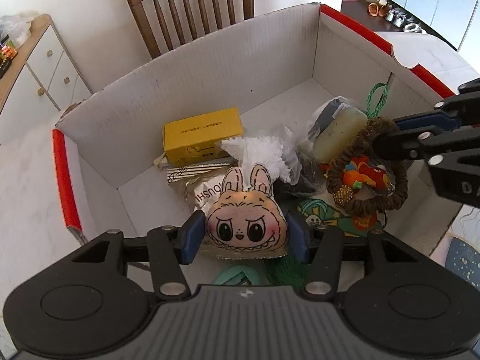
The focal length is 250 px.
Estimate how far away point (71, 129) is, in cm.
16.1
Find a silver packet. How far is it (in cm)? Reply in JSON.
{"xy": [205, 192], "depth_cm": 18.2}
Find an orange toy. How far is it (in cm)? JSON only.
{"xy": [367, 177], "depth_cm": 16.7}
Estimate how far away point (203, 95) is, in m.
0.23
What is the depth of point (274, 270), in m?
0.18
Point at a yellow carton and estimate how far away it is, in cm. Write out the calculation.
Position in the image: (202, 136)
Edges: (163, 146), (242, 128)
Size in pixels = √((242 − 163)² + (146 − 128)²) = 81 px
Physical size ≈ 6.9 cm
Distance from the camera = focal length × physical size / size in pixels = 250 × 6.9 / 81 = 21.3 cm
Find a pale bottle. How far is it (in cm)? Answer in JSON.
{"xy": [339, 129], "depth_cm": 18.0}
